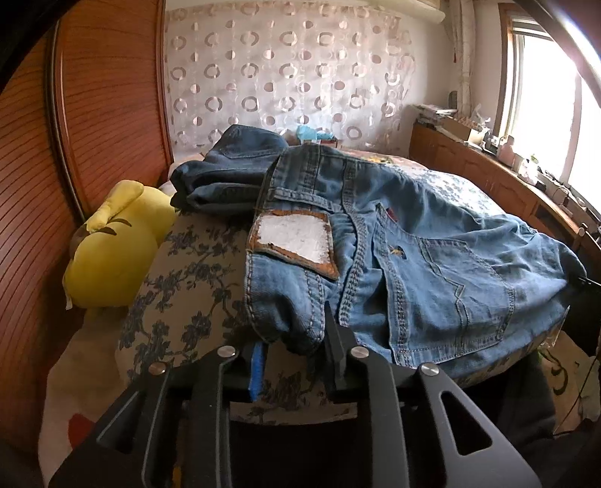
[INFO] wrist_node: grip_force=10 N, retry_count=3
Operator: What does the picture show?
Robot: A black two-jawed gripper holds a pair of blue jeans over a floral-patterned surface in a bright bedroom-like room.
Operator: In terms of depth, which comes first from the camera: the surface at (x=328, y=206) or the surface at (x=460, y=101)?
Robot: The surface at (x=328, y=206)
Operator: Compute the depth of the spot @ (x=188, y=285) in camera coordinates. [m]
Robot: Approximately 0.21 m
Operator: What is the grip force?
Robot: The grip force is 10 N.
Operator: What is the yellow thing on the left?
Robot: Plush
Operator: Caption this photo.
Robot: Gripper holding blue jeans
